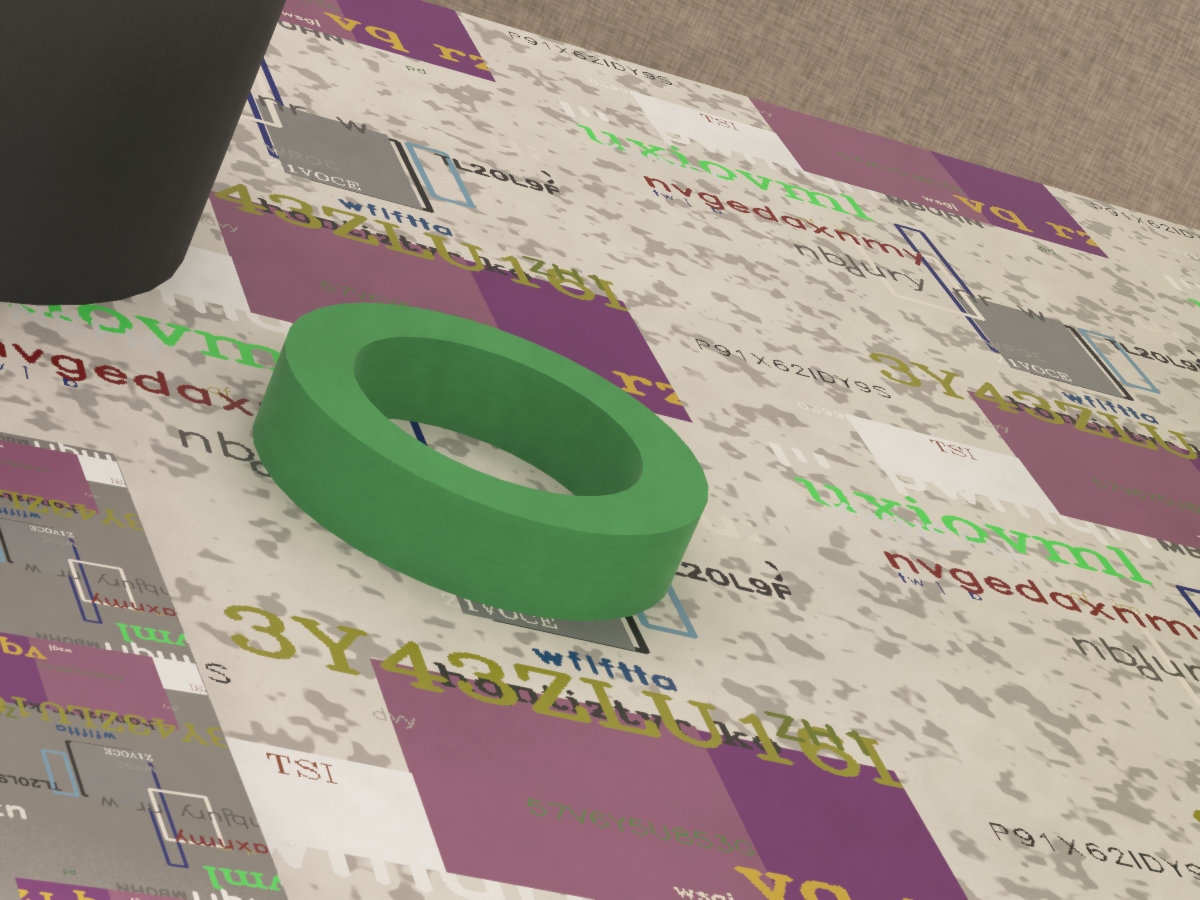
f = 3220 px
(1) how far away is the surface at (166,696) from the camera in this shot
a: 121.3 cm
b: 63.1 cm
c: 32.8 cm
Solution: b
(2) From where the camera sits, does the surface at (571,811) lie nearer than the surface at (655,224)?
a: Yes
b: No
Solution: a
(3) I want to know how far the surface at (28,498) is from the camera.
a: 97.3 cm
b: 33.7 cm
c: 68.3 cm
d: 48.0 cm
Solution: c
(4) Estimate how far from the lens the surface at (46,137) is.
a: 21.4 cm
b: 147.5 cm
c: 77.6 cm
d: 40.8 cm
Solution: c
